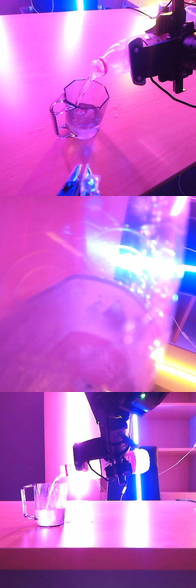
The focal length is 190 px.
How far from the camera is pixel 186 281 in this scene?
3.413ft

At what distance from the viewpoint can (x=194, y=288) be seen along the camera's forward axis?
1050 mm

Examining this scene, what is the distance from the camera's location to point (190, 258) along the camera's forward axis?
101.7cm

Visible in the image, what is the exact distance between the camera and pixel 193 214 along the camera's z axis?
38.07 inches
